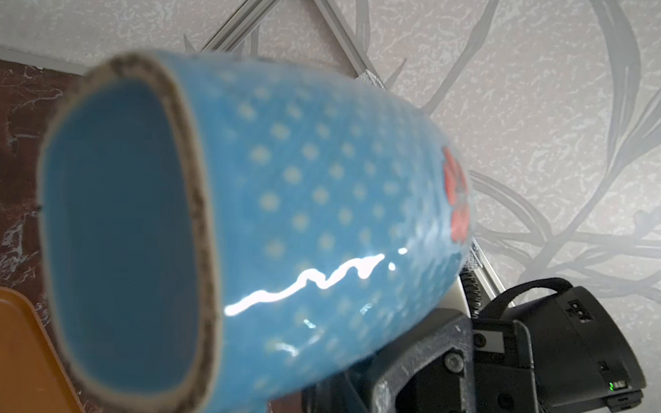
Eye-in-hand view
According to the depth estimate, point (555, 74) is 59.1 cm from the camera.
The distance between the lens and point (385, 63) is 64.7 cm.
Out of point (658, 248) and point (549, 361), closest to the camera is point (549, 361).
